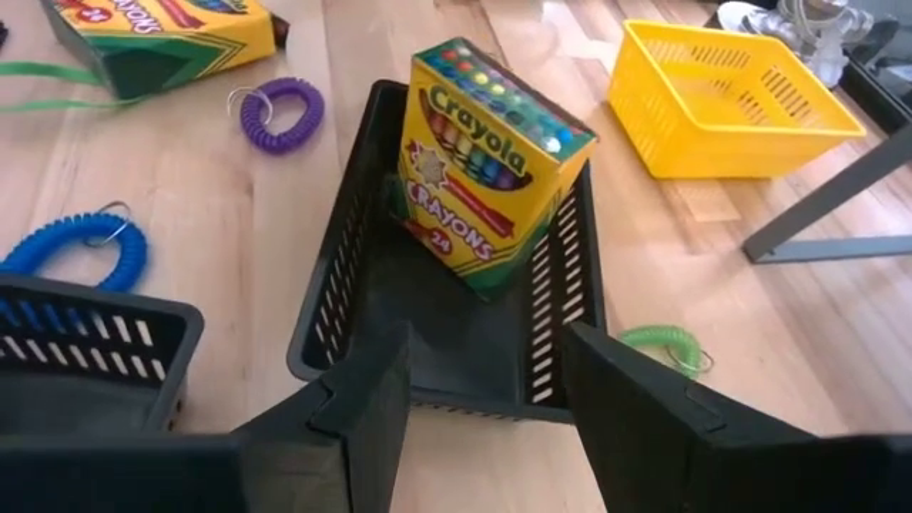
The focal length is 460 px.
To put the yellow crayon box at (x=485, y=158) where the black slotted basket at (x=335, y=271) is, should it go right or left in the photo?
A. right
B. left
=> B. left
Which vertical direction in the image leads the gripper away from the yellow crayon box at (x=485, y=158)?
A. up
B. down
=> B. down
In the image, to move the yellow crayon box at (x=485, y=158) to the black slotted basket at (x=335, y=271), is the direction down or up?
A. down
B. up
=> A. down
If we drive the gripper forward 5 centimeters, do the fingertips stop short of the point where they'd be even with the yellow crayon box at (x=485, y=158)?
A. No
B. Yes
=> B. Yes
